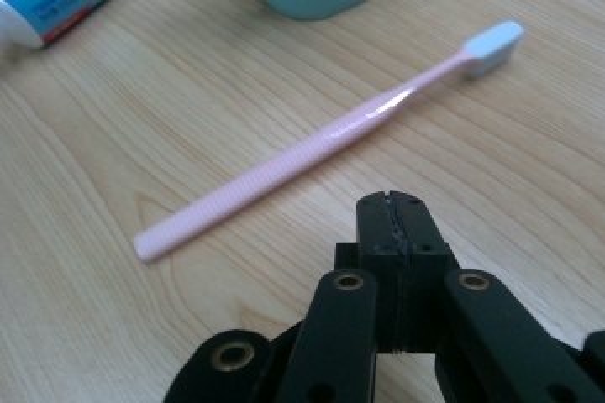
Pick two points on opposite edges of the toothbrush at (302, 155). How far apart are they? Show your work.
True size ≈ 19.1 cm
Endpoints: (137, 250), (524, 29)
Size in the image = √((524 - 137)² + (250 - 29)²) = 446 px
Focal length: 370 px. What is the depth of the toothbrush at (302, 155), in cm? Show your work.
Depth = focal length · true size / size in the image = 370 · 19.1 / 446 = 15.8 cm
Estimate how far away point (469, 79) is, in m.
0.172
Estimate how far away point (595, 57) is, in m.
0.170
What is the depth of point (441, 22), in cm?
19.1
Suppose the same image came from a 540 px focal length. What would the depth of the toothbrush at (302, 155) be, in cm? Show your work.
Depth = focal length · true size / size in the image = 540 · 19.1 / 446 = 23.1 cm
